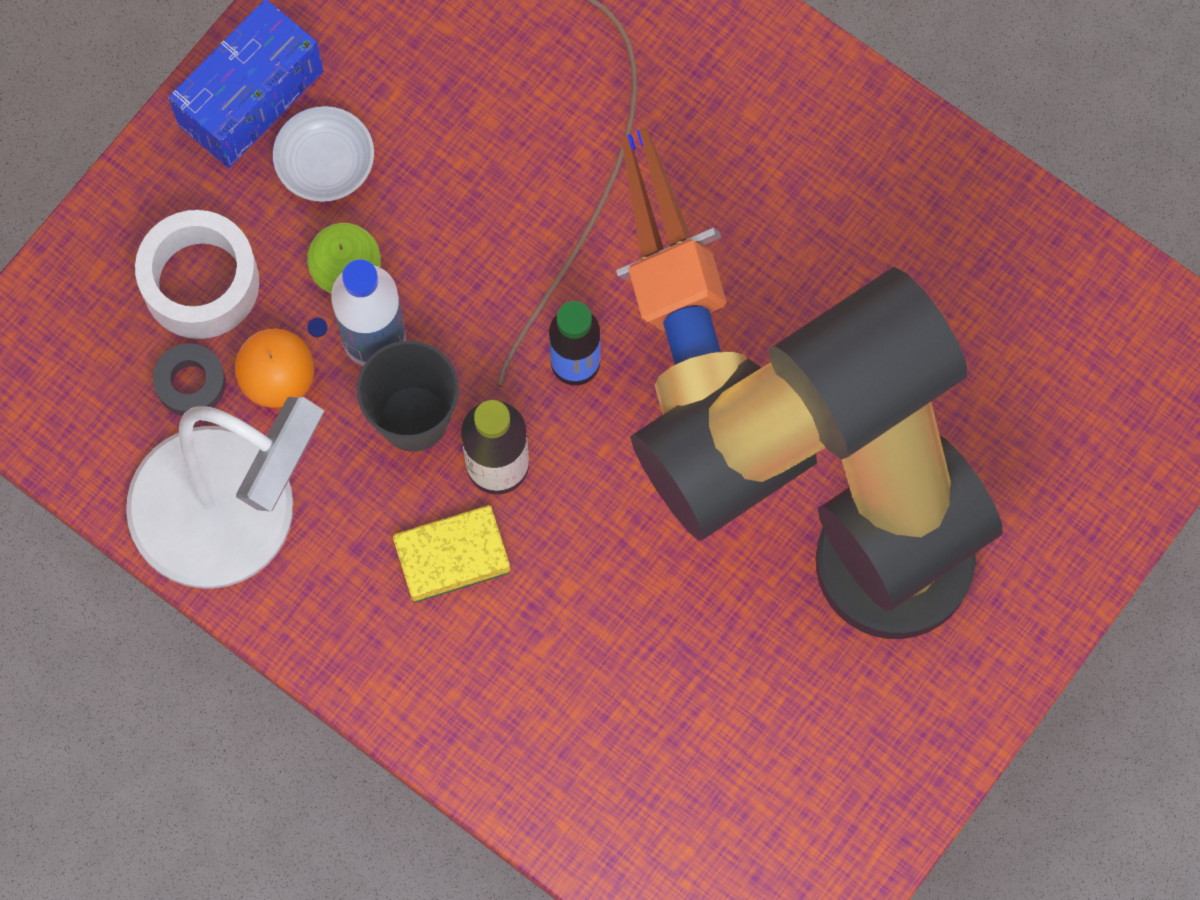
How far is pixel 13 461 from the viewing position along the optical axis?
2802 mm

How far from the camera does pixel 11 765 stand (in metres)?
3.389

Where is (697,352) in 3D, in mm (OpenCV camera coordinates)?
(81, -81, 2595)

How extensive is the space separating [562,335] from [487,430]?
12.2 centimetres

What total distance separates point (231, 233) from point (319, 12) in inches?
9.80

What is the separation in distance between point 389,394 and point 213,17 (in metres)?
0.964

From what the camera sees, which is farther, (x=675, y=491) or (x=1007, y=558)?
(x=1007, y=558)

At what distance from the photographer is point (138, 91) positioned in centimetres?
359.7

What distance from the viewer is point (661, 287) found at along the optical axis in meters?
2.621

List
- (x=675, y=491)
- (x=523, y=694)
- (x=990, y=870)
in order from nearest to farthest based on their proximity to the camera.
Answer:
1. (x=675, y=491)
2. (x=523, y=694)
3. (x=990, y=870)

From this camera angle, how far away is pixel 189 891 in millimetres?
3353

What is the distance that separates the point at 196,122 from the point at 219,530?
36.9 centimetres

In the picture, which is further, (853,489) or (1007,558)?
(1007,558)

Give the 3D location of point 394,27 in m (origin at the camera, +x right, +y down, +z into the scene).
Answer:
(-0.191, -0.392, 2.913)

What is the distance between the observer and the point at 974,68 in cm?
360.4

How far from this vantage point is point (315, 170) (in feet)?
9.420

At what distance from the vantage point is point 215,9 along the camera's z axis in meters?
3.624

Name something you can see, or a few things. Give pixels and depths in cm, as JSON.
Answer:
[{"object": "sponge", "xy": [451, 554], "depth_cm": 275.0}]
